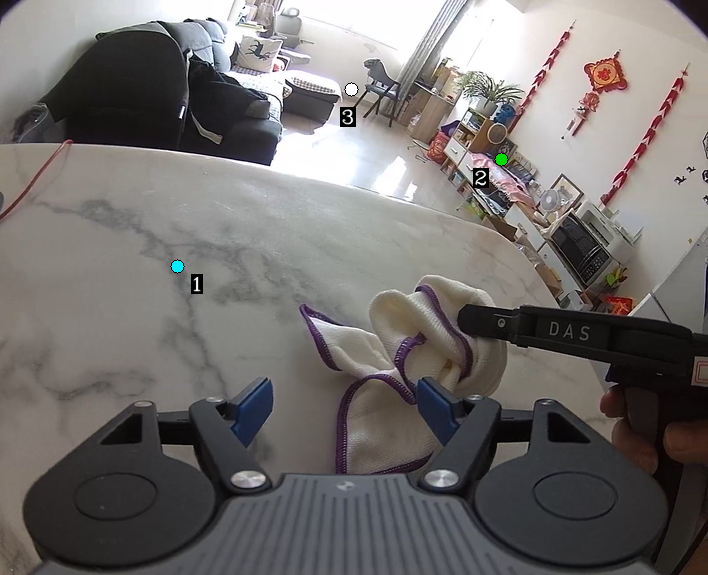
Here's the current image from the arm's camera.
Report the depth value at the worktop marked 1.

0.22 metres

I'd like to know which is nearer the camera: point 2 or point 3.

point 2

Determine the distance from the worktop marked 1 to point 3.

4.87 metres

